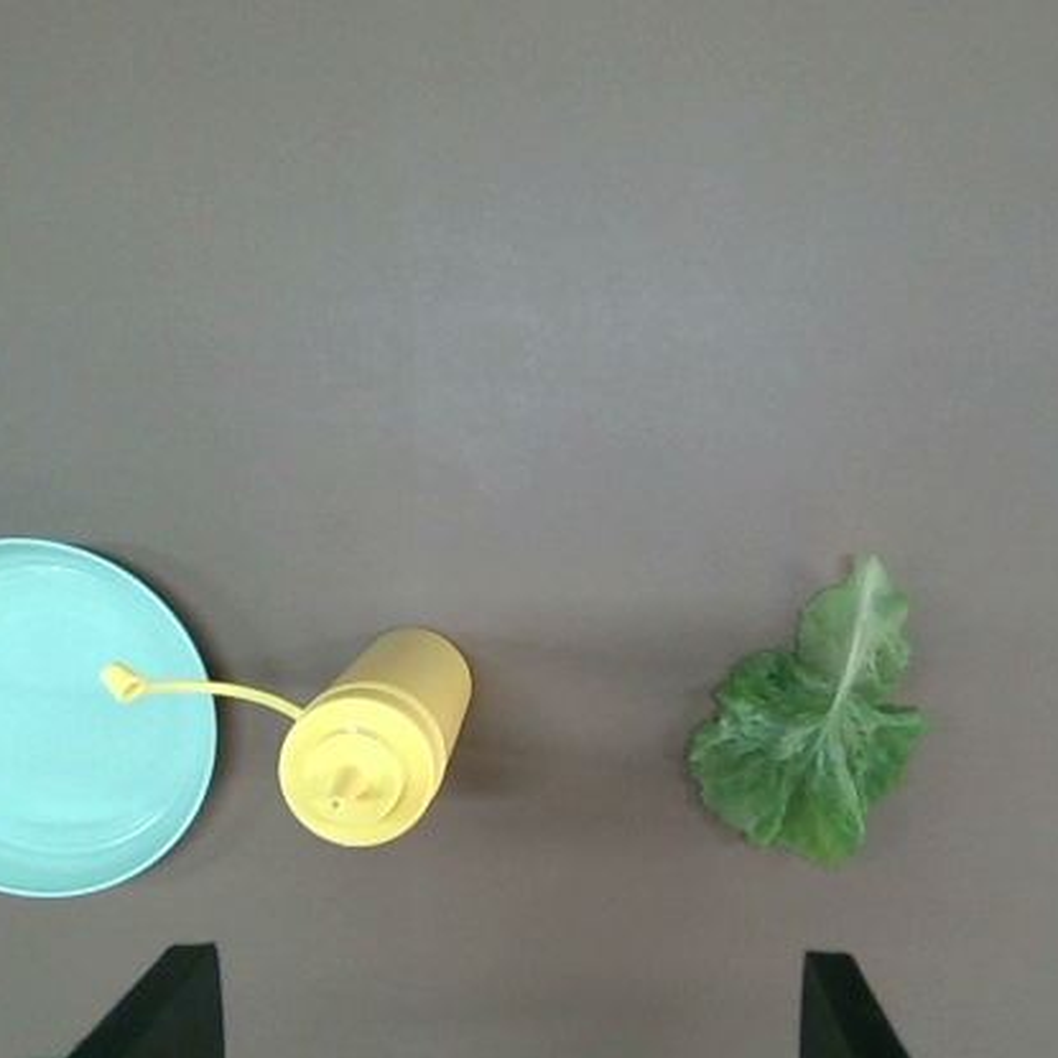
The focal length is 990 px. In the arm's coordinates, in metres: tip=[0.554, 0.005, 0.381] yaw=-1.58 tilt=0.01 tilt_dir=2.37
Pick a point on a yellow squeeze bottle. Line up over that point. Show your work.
Yellow squeeze bottle: pixel (368, 745)
Spot straight below the gripper: (566, 638)
Gap right in the picture ≈ -0.074 m
Gap up in the picture ≈ -0.017 m
Picture right, in the arm's axes = (cos(yaw), sin(yaw)) = (cos(-1.58), sin(-1.58)) = (-0.009, -1.000)
Picture up, in the arm's axes = (-sin(yaw), cos(yaw)) = (1.000, -0.009)
Move = gap right * picture right + gap up * picture up = -0.074 * (-0.009, -1.000) + (-0.017) * (1.000, -0.009) = (-0.016, 0.074) m
New position = tip + move = (0.554, 0.005) + (-0.016, 0.074) = (0.538, 0.079) m
Length of the move = sqrt((-0.016)^2 + 0.074^2) = 0.076 m
Already lined up (within 0.02 m)? 0.076 >= 0.02, so no
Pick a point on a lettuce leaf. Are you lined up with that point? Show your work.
Lettuce leaf: pixel (804, 745)
Spot straight below the gripper: (566, 638)
Gap right in the picture ≈ 0.129 m
Gap up in the picture ≈ -0.058 m
Picture right, in the arm's axes = (cos(yaw), sin(yaw)) = (cos(-1.58), sin(-1.58)) = (-0.009, -1.000)
Picture up, in the arm's axes = (-sin(yaw), cos(yaw)) = (1.000, -0.009)
Move = gap right * picture right + gap up * picture up = 0.129 * (-0.009, -1.000) + (-0.058) * (1.000, -0.009) = (-0.059, -0.128) m
New position = tip + move = (0.554, 0.005) + (-0.059, -0.128) = (0.495, -0.123) m
Length of the move = sqrt((-0.059)^2 + (-0.128)^2) = 0.141 m
Lined up (within 0.02 m)? 0.141 >= 0.02, so no
